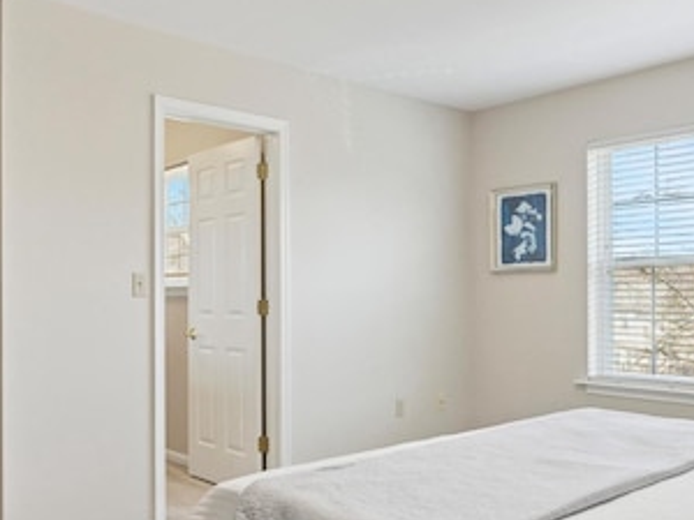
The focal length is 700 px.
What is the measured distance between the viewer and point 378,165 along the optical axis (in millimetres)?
4456

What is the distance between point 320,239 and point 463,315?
4.55 ft

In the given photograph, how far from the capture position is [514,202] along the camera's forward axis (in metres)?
4.80

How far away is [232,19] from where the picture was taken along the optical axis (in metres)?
3.32

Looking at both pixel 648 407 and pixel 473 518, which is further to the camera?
pixel 648 407

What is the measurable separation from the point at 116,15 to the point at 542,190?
9.20ft

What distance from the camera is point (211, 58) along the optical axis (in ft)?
11.9

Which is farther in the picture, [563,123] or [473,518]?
[563,123]

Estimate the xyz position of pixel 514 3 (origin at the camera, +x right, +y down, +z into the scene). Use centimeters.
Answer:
(72, -113, 329)

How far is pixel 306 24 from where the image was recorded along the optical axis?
3.41m

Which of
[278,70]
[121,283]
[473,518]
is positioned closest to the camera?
[473,518]

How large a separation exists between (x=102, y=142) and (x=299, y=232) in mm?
1250

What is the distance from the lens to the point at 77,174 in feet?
10.1

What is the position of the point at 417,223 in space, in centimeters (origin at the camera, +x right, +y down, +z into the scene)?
(44, -23, 468)

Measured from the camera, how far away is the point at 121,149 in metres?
3.23

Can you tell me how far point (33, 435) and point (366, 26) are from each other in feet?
8.02

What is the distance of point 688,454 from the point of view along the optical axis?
7.22 feet

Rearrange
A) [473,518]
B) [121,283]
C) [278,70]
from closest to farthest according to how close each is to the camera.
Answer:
1. [473,518]
2. [121,283]
3. [278,70]

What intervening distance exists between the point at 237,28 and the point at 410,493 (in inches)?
99.0

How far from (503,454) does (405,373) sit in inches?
94.0

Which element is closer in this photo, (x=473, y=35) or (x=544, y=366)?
(x=473, y=35)

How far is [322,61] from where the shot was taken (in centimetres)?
394

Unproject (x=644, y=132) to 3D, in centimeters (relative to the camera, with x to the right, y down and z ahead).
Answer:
(167, -71, 426)
